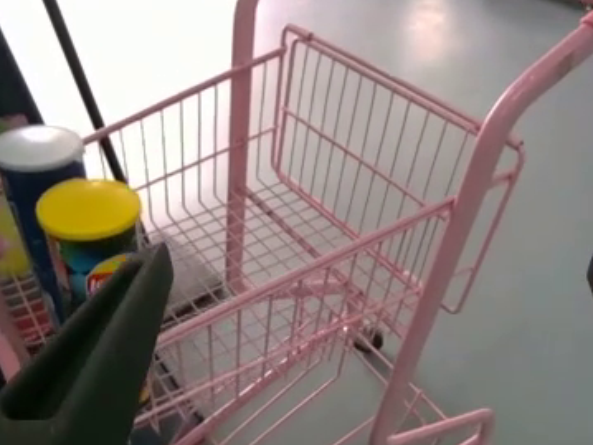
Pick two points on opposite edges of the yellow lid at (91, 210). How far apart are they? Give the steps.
True size ≈ 6.7 cm
Edge pixels: (37, 210), (139, 210)
Size in pixels = 139 - 37 = 102 px
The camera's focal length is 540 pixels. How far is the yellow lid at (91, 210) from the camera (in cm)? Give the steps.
Depth = focal length · true size / size in pixels = 540 · 6.7 / 102 = 35.5 cm
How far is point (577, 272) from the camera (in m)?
1.429
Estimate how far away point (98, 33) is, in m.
2.371
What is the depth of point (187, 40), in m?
2.359
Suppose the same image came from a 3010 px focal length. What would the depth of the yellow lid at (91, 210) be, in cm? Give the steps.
Depth = focal length · true size / size in pixels = 3010 · 6.7 / 102 = 197.7 cm
